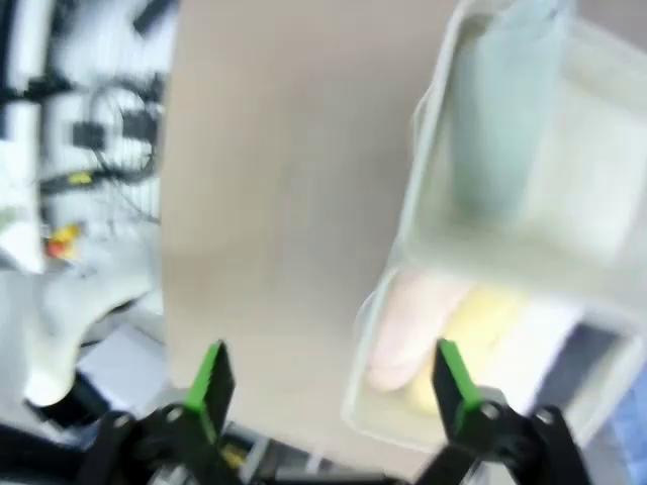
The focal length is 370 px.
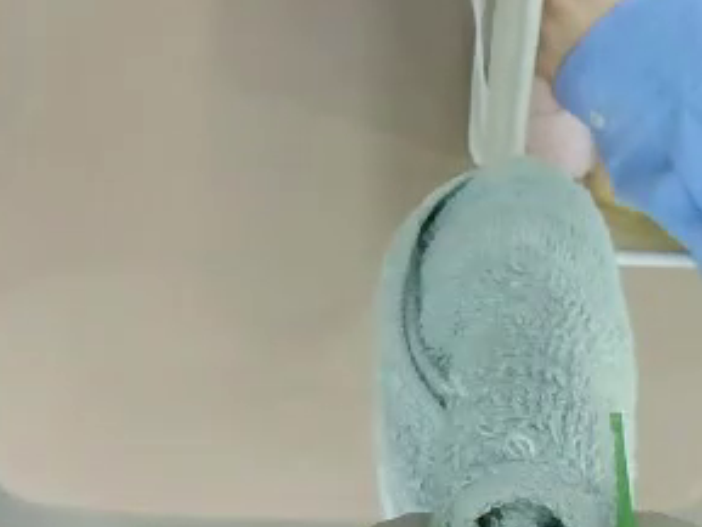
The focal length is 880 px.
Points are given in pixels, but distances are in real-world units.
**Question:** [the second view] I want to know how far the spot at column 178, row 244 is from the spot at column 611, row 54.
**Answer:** About 300 mm

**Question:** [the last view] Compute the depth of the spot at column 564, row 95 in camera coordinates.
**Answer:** About 398 mm

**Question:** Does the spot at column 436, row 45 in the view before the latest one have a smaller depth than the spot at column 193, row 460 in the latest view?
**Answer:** Yes

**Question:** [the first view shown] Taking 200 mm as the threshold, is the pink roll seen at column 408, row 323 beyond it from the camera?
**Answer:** Yes

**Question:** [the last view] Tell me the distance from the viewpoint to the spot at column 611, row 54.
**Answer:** About 372 mm

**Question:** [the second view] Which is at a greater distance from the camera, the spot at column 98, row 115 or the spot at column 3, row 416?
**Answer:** The spot at column 3, row 416

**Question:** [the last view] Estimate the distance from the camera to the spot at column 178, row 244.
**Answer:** About 554 mm

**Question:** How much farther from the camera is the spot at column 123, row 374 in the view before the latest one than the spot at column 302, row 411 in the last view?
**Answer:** 1174 mm

